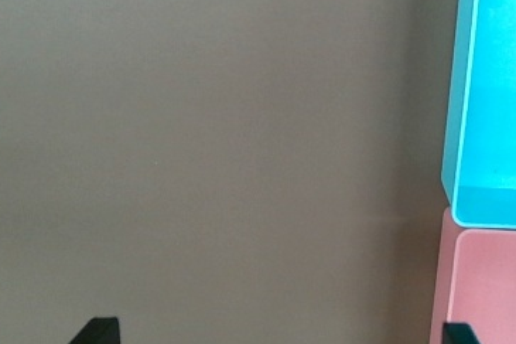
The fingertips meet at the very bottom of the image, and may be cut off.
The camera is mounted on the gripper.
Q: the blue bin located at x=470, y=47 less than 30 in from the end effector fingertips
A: Yes.
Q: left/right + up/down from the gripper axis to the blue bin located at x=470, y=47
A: Right: 5.7 in / up: 3.9 in.
